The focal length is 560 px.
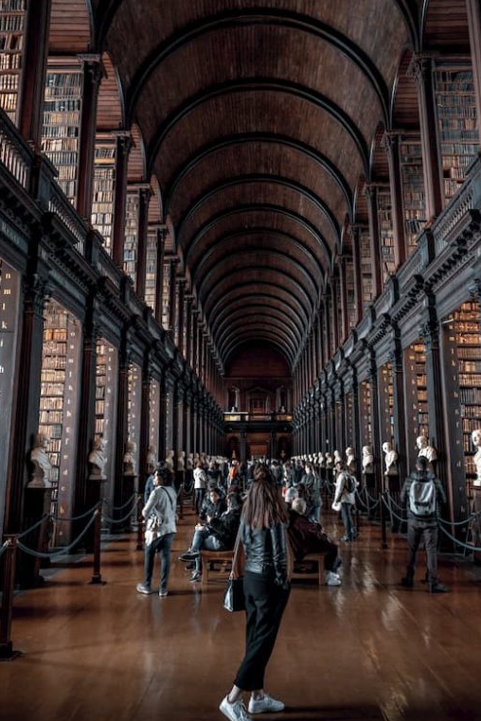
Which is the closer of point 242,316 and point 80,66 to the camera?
point 80,66

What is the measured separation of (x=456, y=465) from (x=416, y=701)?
497 cm

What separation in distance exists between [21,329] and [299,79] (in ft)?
36.6

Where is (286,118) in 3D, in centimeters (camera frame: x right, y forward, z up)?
(133, 1596, 698)

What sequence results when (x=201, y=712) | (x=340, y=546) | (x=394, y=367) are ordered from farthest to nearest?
1. (x=394, y=367)
2. (x=340, y=546)
3. (x=201, y=712)

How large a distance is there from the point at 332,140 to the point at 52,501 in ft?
40.5

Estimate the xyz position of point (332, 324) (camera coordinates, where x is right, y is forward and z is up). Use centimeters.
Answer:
(339, 2041, 134)

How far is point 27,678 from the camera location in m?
3.24

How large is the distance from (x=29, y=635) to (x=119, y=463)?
5.60 metres

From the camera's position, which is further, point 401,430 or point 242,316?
point 242,316

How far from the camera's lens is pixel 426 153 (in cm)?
850

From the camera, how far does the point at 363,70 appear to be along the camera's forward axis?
1151 centimetres

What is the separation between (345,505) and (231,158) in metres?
13.6

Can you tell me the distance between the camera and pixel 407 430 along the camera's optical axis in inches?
367

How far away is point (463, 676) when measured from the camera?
126 inches

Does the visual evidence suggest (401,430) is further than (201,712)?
Yes

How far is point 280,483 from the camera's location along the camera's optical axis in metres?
13.7

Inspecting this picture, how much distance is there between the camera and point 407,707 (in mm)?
2791

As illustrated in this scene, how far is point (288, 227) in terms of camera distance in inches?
931

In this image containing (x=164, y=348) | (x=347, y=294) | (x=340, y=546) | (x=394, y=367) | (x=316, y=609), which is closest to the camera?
(x=316, y=609)

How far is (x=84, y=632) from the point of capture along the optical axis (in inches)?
163

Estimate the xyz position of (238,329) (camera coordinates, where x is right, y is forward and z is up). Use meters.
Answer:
(-0.16, 39.55, 2.19)

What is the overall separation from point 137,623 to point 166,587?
94 cm
